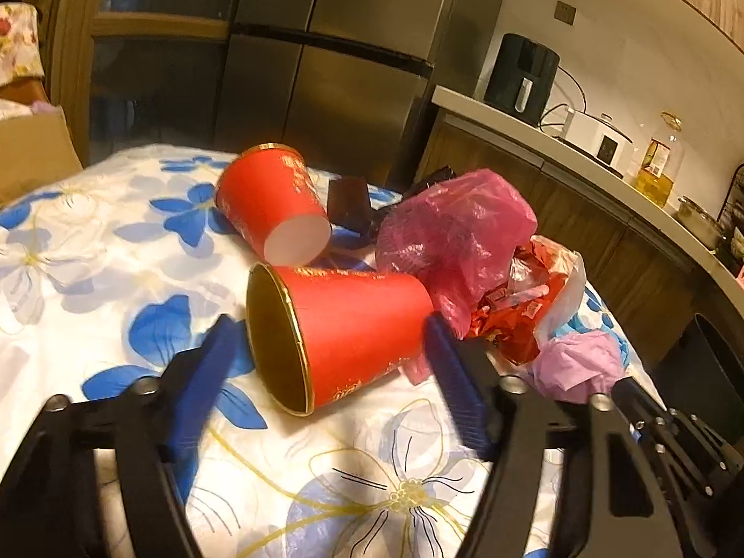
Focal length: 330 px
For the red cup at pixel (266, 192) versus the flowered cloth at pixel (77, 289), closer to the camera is the flowered cloth.
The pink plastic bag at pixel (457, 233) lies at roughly 17.6 cm from the camera.
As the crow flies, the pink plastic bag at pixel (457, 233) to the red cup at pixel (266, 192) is 12.8 cm.
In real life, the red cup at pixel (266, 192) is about 9.7 cm long.
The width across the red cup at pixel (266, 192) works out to 6.4 cm.
